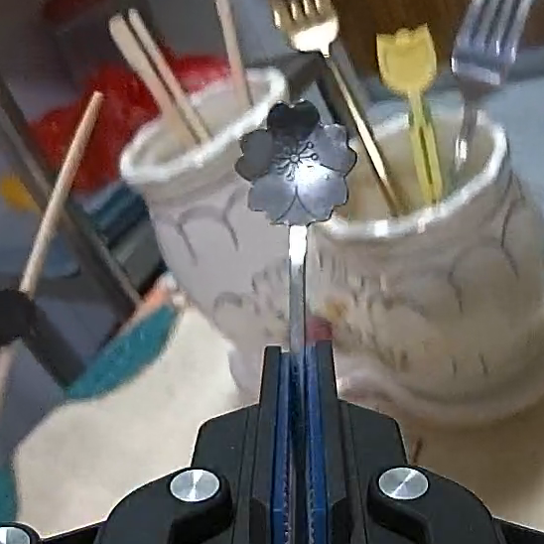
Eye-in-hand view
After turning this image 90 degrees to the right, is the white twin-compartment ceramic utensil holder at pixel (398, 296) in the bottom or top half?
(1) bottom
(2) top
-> 1
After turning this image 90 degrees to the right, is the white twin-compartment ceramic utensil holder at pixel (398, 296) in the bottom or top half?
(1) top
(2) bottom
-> 2
